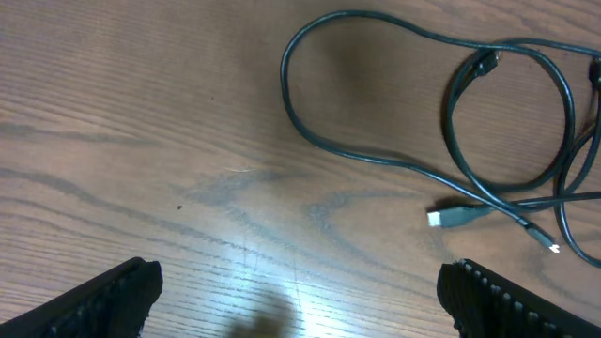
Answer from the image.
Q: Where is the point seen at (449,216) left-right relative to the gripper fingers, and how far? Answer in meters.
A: right by 0.136 metres
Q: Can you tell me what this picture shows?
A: Looped black cables with connectors on their ends lie on a brown wood-grain surface, with two dark gripper fingers reaching in from the bottom corners.
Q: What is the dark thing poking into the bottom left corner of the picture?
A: It is one of the gripper's black fingers.
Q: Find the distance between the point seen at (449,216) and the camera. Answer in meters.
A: around 0.280 metres
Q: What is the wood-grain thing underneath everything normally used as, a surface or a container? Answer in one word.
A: Surface
